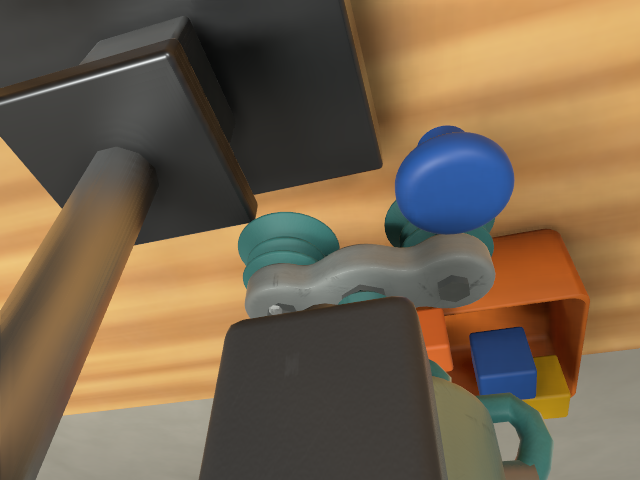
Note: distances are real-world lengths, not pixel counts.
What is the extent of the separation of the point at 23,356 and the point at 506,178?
98 mm

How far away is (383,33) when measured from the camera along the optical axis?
0.668 feet

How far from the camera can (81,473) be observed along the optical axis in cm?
268.2

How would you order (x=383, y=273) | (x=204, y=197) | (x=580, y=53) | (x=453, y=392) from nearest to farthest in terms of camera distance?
(x=453, y=392) < (x=383, y=273) < (x=204, y=197) < (x=580, y=53)

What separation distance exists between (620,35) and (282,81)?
14.0cm

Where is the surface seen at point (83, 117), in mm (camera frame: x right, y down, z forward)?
(-65, -34, 135)

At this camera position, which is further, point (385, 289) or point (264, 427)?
point (385, 289)

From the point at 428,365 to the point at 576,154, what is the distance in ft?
0.68

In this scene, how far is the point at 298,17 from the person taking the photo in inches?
6.61

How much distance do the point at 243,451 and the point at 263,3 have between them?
5.79 inches

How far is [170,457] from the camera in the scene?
8.169 feet

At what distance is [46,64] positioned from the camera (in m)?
0.18

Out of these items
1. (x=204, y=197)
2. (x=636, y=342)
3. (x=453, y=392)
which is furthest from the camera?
(x=636, y=342)

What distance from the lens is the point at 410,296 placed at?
135 mm

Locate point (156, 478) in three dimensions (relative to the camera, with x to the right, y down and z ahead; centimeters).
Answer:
(-89.8, 131.0, 270.2)

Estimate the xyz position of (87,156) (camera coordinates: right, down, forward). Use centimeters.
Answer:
(-6.8, -2.4, 14.4)

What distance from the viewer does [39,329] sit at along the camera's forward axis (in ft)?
0.32

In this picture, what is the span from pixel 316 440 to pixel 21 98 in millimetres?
122

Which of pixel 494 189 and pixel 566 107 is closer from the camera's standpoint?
pixel 494 189

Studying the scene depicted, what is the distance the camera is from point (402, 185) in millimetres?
99

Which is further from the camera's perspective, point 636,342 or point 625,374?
point 625,374

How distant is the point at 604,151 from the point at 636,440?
99.18 inches

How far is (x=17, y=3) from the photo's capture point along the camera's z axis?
167 millimetres
